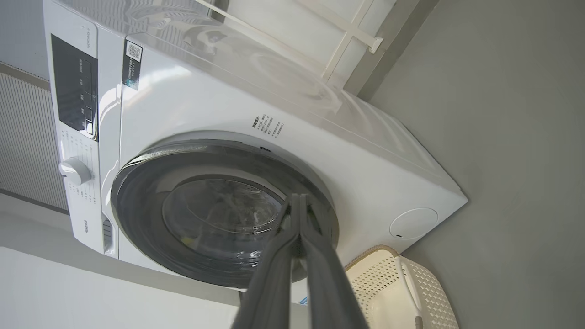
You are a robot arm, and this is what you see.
<question>So is the surface at x=327, y=158 further from the camera than 0.18 m, would you say? Return a boolean.</question>
<answer>true</answer>
<question>So is the surface at x=206, y=216 further from the camera than 0.3 m, would you say? Return a boolean.</question>
<answer>true</answer>
<question>So is the surface at x=369, y=278 further from the camera than 0.4 m, would you say? Return a boolean.</question>
<answer>true</answer>
<question>So is the surface at x=227, y=143 further from the camera than 0.2 m, would you say? Return a boolean.</question>
<answer>true</answer>
